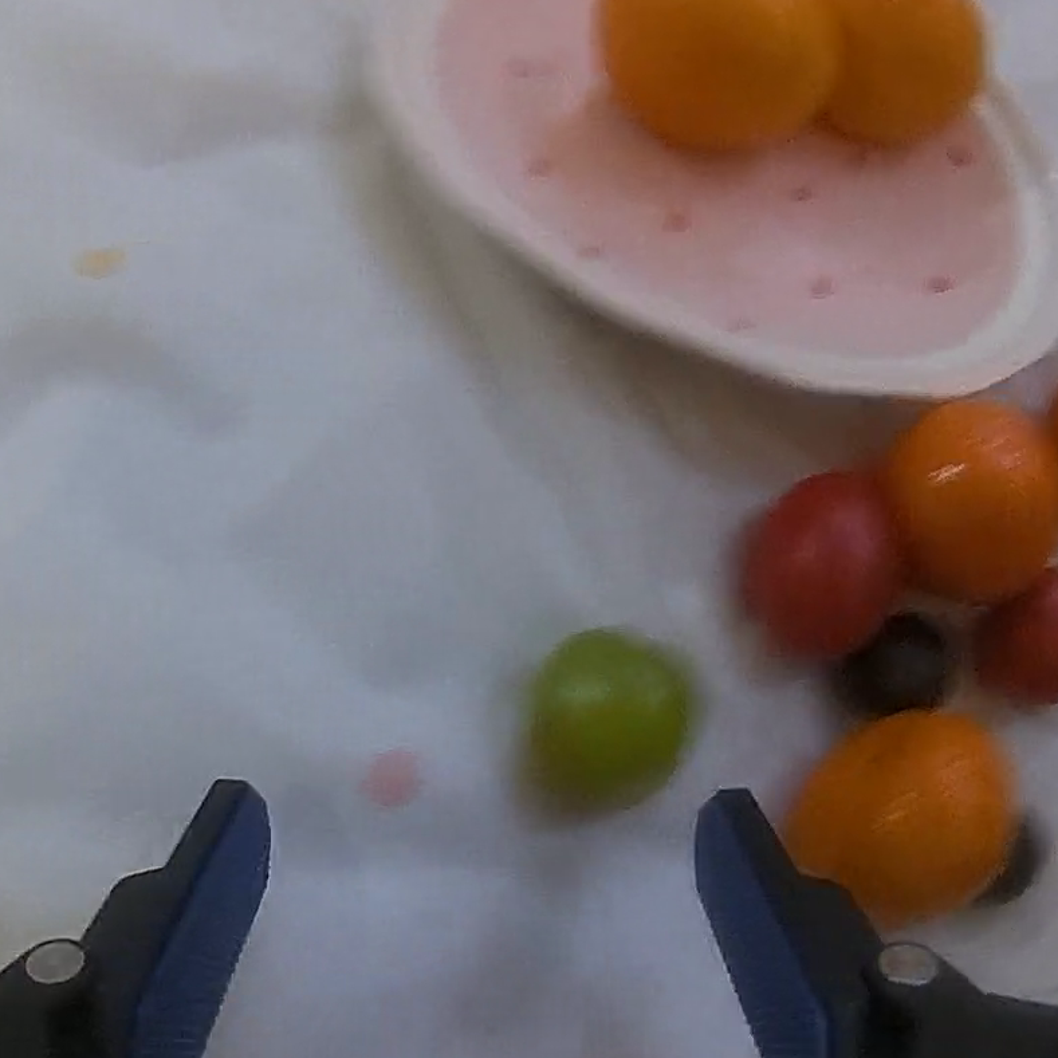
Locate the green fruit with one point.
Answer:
(606, 719)
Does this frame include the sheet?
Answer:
Yes
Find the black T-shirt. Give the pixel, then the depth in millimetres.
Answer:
There isn't a black T-shirt in this view.
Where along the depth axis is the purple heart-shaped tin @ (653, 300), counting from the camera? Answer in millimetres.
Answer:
I can't answer that: there isn't a purple heart-shaped tin in the photo.
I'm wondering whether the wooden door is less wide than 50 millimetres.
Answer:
This image doesn't seem to have a wooden door in it.
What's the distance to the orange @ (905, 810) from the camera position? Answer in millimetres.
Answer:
124 millimetres
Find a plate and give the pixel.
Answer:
(436, 120)
